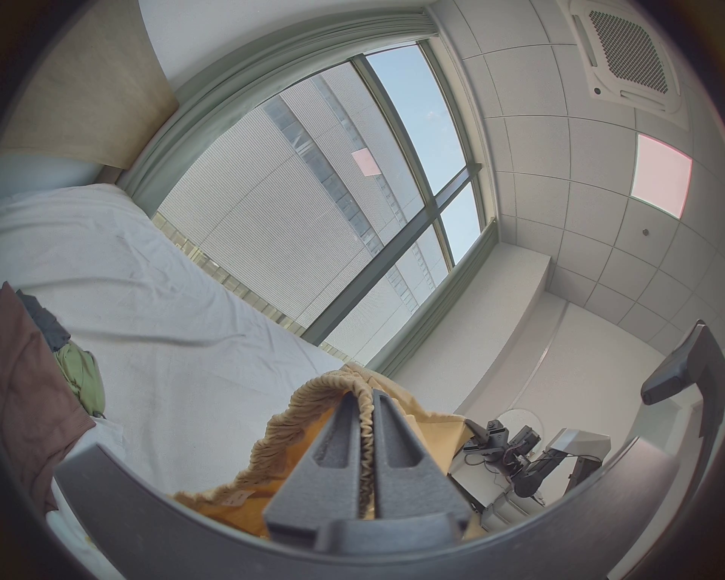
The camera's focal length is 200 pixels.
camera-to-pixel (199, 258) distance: 0.88 m.
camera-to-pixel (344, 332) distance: 1.65 m.
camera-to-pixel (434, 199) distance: 1.70 m.
